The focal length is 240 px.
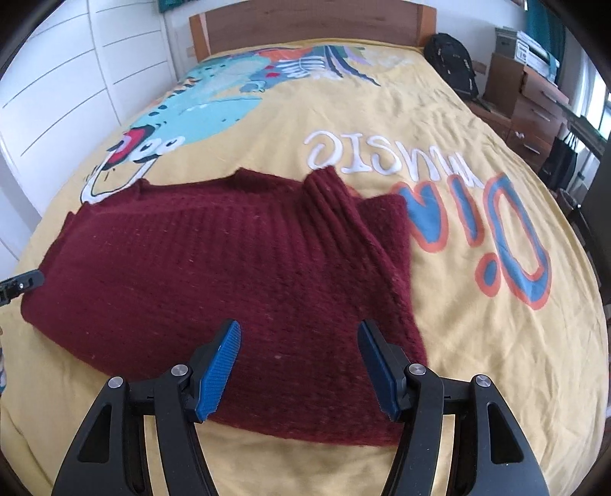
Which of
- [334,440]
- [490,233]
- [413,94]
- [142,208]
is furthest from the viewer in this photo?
[413,94]

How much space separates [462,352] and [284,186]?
0.225 metres

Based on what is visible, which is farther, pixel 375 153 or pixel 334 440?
pixel 375 153

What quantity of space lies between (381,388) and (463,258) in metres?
0.177

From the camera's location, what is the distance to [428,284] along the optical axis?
0.586ft

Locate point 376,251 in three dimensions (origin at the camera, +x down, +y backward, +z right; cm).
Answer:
(-0.7, -16.9, 5.6)

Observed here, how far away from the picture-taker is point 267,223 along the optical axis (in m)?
0.200

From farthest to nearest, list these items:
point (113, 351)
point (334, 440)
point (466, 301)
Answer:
1. point (466, 301)
2. point (113, 351)
3. point (334, 440)

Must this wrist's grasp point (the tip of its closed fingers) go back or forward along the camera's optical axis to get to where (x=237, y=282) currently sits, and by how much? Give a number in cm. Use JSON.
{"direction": "forward", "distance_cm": 3.9}

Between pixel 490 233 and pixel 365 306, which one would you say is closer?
pixel 365 306

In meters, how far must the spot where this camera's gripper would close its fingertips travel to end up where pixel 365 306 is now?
0.045

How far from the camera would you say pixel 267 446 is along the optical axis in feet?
0.396

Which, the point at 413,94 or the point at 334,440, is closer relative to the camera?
the point at 334,440

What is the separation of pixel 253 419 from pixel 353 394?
62 millimetres

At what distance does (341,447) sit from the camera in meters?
0.118

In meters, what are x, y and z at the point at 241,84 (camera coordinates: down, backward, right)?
(-0.617, -0.634, -0.205)

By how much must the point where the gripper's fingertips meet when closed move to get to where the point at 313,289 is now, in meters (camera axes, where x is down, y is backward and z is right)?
(-0.017, -0.033, 0.008)

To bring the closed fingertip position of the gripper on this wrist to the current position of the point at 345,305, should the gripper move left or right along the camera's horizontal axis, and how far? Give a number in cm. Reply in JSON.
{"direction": "right", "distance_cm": 2.8}

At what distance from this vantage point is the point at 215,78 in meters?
0.740

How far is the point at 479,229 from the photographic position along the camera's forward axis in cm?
20.6

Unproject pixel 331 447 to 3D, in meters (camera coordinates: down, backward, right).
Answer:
(0.122, -0.119, 0.021)

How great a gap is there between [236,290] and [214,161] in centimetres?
23.8

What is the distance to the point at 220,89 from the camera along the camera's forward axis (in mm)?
626

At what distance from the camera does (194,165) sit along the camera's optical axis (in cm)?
31.1

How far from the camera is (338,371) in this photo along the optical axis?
12.8 centimetres

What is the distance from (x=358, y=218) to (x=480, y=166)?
311 mm

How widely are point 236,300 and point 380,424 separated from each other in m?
0.128
